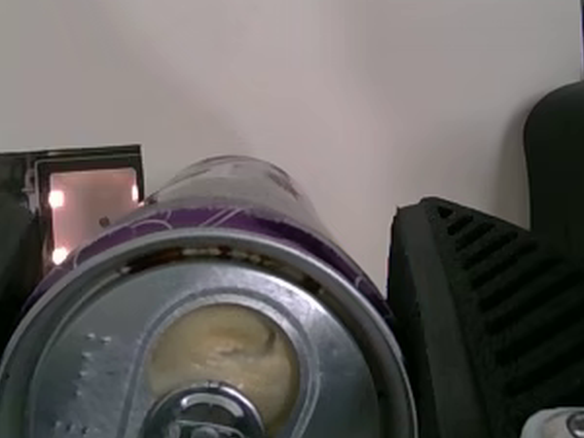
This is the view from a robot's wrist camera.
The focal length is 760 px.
the purple can near (x=213, y=376)/the surface at (x=444, y=139) closer to camera: the purple can near (x=213, y=376)
the surface at (x=435, y=259) vs the surface at (x=569, y=102) farther: the surface at (x=569, y=102)
the surface at (x=230, y=291) or the surface at (x=4, y=172) farther away: the surface at (x=4, y=172)
camera-to-surface at (x=271, y=248) distance: 10.1 centimeters
the surface at (x=470, y=285) observed depth: 10.4 centimeters
the surface at (x=4, y=172) ↔ the purple can near (x=213, y=376) distance: 19.6 centimeters
